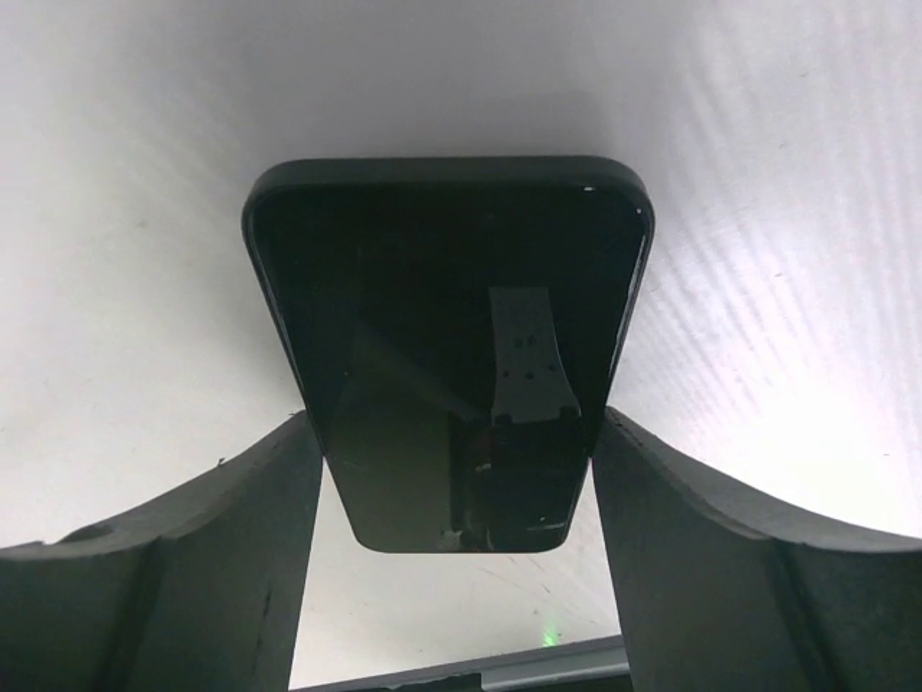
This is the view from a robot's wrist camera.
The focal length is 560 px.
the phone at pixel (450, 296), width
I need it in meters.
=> Around 0.072 m across.
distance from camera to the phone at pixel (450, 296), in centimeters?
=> Its depth is about 11.1 cm.
